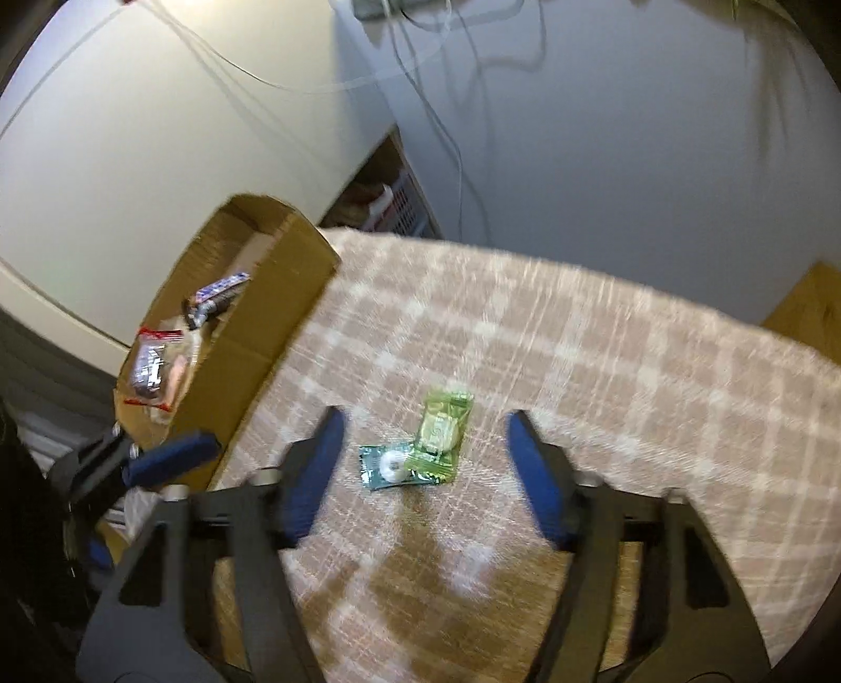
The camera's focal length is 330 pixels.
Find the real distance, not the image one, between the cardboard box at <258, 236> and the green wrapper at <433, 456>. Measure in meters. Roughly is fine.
About 0.30 meters.

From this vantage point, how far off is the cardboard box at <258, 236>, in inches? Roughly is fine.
About 12 inches.

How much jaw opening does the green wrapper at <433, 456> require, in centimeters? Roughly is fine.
About 2 centimeters.

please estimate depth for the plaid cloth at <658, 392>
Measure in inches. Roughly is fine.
About 5 inches.

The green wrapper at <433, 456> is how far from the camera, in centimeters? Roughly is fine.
About 16 centimeters.

